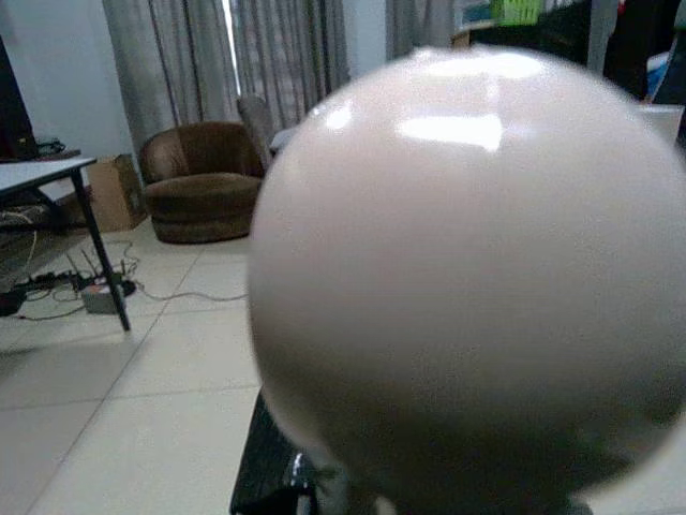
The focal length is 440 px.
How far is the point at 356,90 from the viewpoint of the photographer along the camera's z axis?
0.257 ft

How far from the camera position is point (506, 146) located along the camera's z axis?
0.061 meters

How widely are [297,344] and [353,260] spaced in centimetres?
1.8

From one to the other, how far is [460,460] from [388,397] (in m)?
0.016

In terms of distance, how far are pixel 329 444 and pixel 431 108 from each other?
5.8cm

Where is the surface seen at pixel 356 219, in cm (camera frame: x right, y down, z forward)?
(0.1, -0.6, 6.2)

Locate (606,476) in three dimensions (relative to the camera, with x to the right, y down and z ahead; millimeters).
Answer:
(45, 38, 75)

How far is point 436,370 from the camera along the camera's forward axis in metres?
0.058

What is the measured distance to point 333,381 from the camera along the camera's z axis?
0.066 m

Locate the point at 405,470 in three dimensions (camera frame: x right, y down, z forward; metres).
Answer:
(0.009, 0.034, 0.069)

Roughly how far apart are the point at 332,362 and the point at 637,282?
44 millimetres

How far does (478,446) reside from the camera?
63mm

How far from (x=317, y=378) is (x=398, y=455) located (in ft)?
0.057

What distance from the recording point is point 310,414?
0.239 ft

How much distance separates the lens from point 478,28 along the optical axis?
1.306m

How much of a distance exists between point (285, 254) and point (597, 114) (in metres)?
0.053

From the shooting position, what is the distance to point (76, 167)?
1.295m

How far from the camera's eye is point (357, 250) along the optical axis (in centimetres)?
6.1
